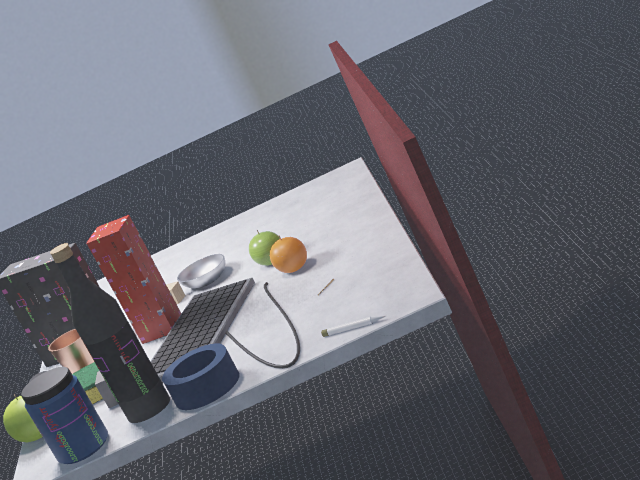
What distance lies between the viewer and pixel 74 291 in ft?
6.16

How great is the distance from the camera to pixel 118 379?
190.7cm

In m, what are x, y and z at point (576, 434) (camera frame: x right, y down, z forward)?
(0.541, 0.410, 2.599)

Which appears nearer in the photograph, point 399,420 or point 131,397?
point 131,397

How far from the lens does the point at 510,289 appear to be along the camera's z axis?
334.4 cm

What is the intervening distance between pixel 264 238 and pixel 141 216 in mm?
3415

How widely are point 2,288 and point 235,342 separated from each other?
0.51 meters

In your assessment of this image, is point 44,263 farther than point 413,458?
No

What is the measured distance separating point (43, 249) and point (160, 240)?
0.95 m

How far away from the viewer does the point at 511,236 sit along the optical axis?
3.66m

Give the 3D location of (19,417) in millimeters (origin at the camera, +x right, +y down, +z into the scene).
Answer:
(-490, 289, 2008)

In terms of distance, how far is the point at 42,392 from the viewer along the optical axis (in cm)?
185.7

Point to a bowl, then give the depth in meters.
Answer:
(202,271), 2.421 meters

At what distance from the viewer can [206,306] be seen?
221.9 centimetres

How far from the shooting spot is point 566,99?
4.55 metres

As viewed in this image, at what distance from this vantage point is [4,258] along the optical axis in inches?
236.94

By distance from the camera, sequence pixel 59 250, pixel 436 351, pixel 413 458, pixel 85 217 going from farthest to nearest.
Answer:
pixel 85 217
pixel 436 351
pixel 413 458
pixel 59 250

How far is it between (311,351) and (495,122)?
114.73 inches

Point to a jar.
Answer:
[64,415]
